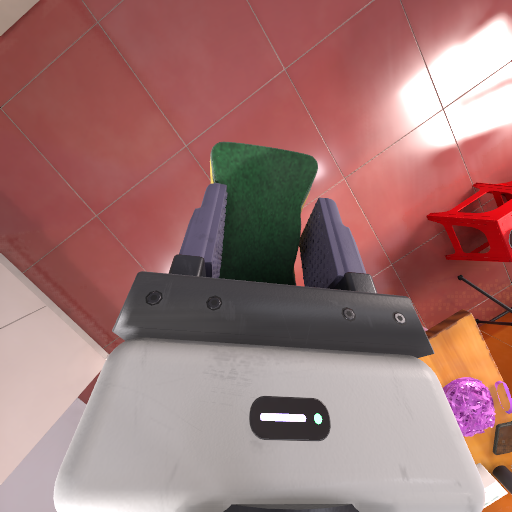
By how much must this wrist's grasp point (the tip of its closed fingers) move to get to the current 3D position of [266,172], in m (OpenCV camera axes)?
(-0.001, -0.021, -0.015)

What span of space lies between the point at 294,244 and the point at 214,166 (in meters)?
0.061

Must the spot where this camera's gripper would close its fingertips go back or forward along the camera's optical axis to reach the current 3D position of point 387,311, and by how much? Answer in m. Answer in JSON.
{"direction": "back", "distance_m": 0.059}

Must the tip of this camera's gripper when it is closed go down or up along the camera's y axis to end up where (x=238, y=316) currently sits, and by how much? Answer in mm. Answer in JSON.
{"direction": "down", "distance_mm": 43}

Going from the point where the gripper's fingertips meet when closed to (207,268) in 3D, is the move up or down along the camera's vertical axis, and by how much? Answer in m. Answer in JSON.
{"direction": "down", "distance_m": 0.030}

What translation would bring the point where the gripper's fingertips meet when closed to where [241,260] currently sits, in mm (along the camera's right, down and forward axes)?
(-16, 28, -5)

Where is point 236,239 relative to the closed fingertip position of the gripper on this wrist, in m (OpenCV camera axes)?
(-0.019, 0.015, -0.009)

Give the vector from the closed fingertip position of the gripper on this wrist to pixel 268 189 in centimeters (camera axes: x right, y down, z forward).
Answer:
(0.0, -1.2, -1.3)

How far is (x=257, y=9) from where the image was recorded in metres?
0.936

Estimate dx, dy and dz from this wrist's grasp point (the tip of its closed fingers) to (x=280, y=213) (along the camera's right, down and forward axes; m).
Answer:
(0.007, 0.001, -0.011)

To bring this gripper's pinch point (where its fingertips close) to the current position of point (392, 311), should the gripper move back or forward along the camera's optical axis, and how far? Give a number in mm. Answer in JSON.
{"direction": "back", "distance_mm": 59}

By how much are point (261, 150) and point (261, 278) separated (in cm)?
7.3

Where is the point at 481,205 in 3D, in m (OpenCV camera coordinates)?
(1.322, -0.296, 1.210)

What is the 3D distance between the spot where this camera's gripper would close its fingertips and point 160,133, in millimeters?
1172

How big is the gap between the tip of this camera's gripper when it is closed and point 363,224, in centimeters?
123.8

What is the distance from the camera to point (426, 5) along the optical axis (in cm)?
97.0

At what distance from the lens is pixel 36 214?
1075mm

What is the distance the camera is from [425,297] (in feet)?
4.357

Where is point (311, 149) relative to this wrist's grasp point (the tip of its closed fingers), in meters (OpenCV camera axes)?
(0.284, -0.534, 0.955)

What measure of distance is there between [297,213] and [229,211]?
0.038 meters
